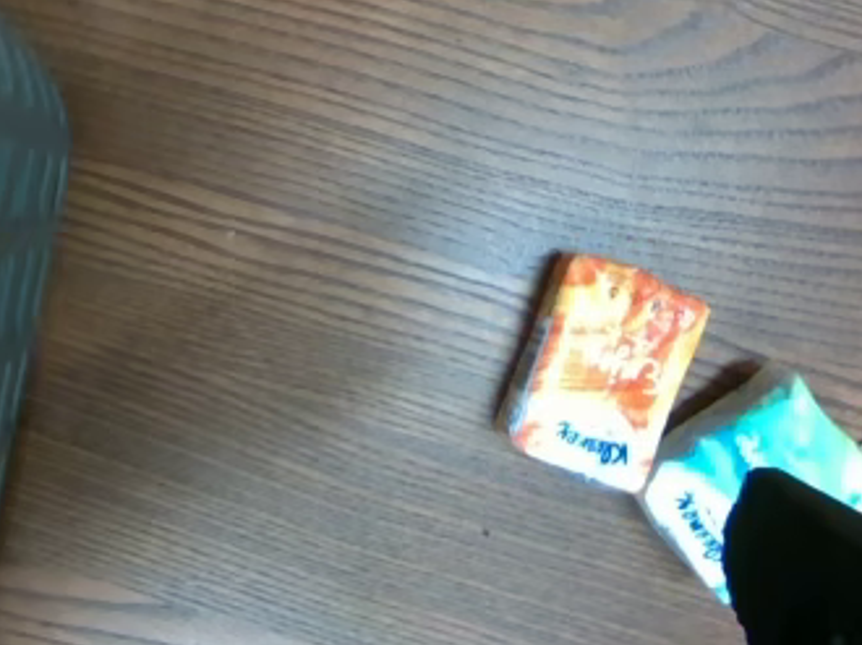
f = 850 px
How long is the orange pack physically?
7.7 centimetres.
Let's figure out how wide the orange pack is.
5.4 centimetres.
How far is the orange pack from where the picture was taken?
30.8 centimetres.
